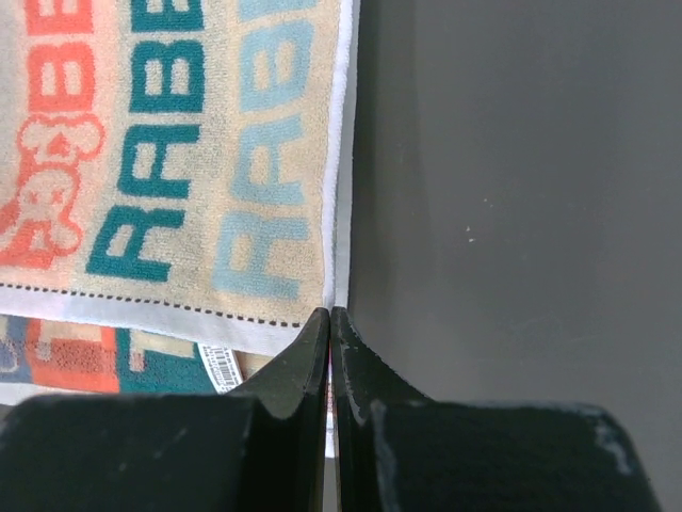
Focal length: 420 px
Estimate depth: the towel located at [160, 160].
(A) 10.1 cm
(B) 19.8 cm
B
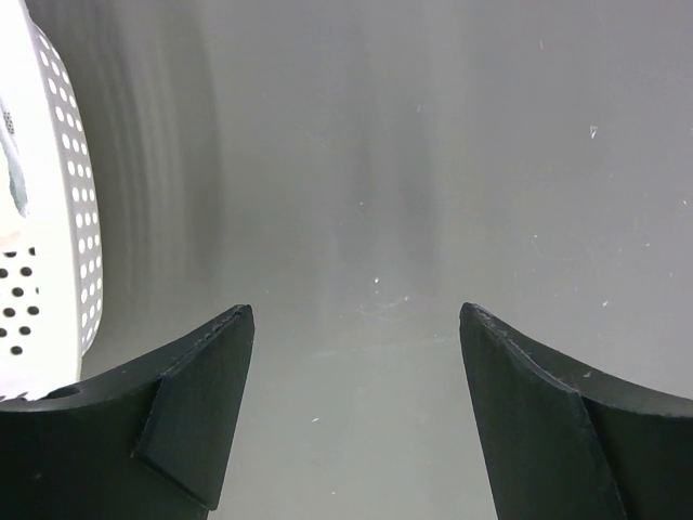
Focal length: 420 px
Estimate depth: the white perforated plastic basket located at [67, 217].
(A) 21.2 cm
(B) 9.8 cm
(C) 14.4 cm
C
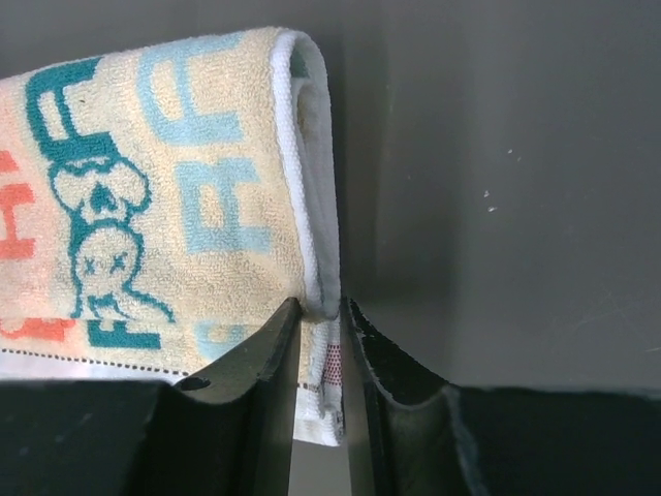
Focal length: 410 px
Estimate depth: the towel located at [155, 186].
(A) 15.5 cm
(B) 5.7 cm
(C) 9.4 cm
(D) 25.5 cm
A
